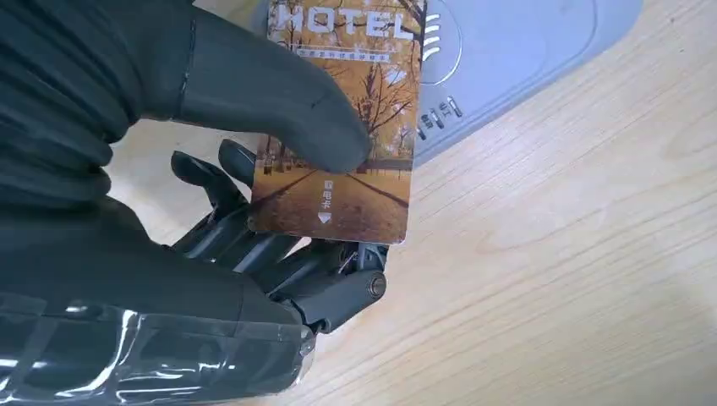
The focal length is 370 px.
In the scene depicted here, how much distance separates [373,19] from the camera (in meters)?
0.12

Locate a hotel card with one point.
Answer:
(379, 108)
